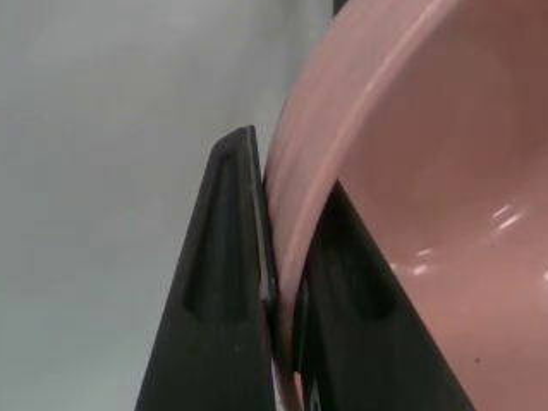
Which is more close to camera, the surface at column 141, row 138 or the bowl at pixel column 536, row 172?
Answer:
bowl at pixel column 536, row 172
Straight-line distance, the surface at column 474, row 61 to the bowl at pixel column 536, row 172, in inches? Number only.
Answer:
1.6
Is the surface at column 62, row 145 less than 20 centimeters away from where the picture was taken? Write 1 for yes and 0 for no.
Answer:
1
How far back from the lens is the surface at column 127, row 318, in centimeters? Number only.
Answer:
25.0
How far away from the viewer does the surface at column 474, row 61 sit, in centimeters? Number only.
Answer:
13.9
